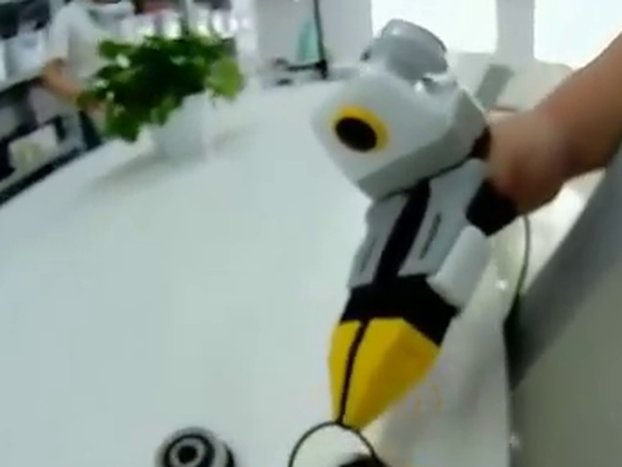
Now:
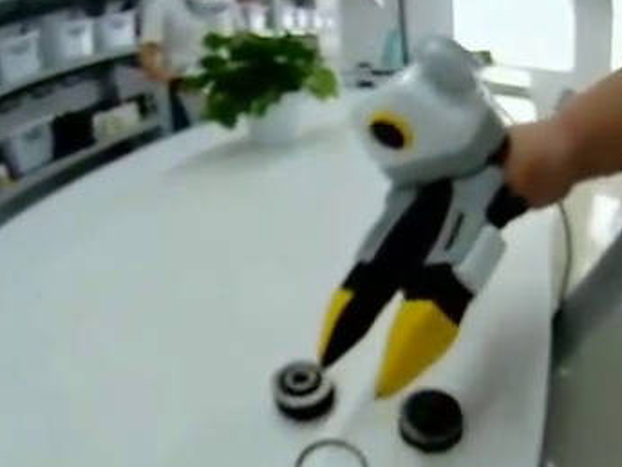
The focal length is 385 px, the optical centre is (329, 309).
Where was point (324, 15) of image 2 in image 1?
[239, 16]
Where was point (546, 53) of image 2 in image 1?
[468, 35]
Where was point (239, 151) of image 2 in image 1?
[148, 164]
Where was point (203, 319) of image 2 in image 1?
[90, 372]
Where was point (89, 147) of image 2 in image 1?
[8, 177]
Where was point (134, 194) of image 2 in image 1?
[37, 226]
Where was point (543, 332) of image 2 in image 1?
[495, 341]
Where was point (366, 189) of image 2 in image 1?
[274, 190]
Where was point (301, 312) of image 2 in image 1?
[195, 352]
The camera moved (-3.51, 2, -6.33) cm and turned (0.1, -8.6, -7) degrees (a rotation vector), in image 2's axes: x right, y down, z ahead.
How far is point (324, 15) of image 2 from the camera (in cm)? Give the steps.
In image 1: (239, 16)
Lens distortion: too large to triangulate
Estimated depth: about 342.1 cm
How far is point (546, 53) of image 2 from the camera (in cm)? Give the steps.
In image 1: (468, 35)
Lens distortion: too large to triangulate
Estimated depth: about 354.6 cm
